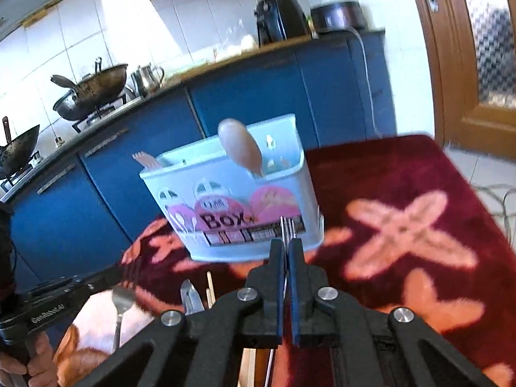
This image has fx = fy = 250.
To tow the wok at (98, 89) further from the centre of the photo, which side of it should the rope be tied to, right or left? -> Left
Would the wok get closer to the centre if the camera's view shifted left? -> Yes
